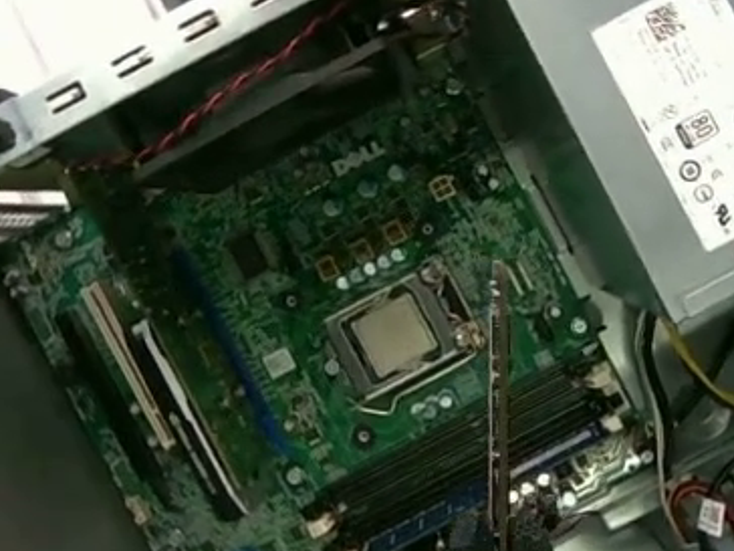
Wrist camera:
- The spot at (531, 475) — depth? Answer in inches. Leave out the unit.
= 14.9
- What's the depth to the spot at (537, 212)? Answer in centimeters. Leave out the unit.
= 38.7
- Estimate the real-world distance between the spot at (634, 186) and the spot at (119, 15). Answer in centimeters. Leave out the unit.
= 28.5
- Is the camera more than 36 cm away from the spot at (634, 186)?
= nope
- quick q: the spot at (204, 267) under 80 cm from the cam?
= yep
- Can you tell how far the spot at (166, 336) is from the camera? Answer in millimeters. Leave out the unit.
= 334
